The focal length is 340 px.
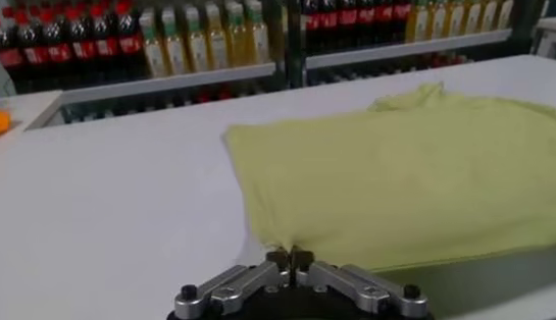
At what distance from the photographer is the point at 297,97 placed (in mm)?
708

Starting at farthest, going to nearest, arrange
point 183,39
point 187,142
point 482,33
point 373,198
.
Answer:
point 482,33 → point 183,39 → point 187,142 → point 373,198

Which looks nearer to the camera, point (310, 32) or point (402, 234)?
point (402, 234)

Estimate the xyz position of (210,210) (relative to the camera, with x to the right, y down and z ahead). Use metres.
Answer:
(-0.082, 0.061, 0.403)

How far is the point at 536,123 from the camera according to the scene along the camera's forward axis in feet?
1.74

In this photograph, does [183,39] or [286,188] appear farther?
[183,39]

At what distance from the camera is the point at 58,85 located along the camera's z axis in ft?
3.57

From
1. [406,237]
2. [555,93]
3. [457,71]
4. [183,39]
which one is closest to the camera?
[406,237]

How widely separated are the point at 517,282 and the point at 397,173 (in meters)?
0.17

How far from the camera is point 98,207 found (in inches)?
16.44

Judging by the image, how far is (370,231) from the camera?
32.9 centimetres

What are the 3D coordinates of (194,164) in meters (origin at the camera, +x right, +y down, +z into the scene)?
(-0.125, 0.007, 0.498)

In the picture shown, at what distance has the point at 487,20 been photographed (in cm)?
136.2

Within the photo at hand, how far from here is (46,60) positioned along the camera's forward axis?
3.422ft

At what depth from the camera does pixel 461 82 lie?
73.8cm

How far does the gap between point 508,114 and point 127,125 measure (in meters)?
0.67

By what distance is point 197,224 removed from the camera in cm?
38.1

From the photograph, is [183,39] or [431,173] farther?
[183,39]

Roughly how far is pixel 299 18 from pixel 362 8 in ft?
0.96

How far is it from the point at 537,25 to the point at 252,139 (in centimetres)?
130.3

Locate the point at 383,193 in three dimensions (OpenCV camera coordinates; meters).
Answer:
(0.123, 0.039, 0.397)

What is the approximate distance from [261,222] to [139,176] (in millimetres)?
220

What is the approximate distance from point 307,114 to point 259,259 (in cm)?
35.5
